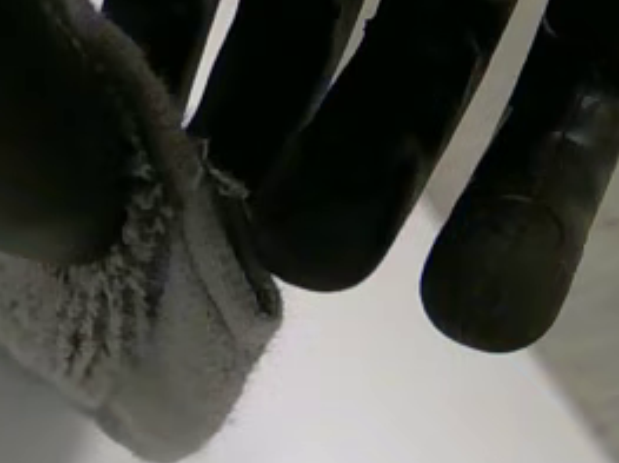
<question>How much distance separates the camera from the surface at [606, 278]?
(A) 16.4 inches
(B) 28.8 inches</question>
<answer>B</answer>
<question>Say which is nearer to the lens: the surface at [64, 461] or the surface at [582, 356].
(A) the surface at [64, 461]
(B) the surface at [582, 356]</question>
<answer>A</answer>
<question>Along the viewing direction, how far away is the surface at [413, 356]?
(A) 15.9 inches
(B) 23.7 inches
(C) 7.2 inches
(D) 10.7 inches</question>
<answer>B</answer>
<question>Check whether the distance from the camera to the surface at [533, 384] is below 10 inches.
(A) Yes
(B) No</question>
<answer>B</answer>
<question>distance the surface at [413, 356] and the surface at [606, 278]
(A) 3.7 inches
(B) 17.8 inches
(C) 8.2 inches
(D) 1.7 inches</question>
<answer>C</answer>
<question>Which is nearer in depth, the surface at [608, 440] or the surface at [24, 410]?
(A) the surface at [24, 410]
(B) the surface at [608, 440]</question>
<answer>A</answer>
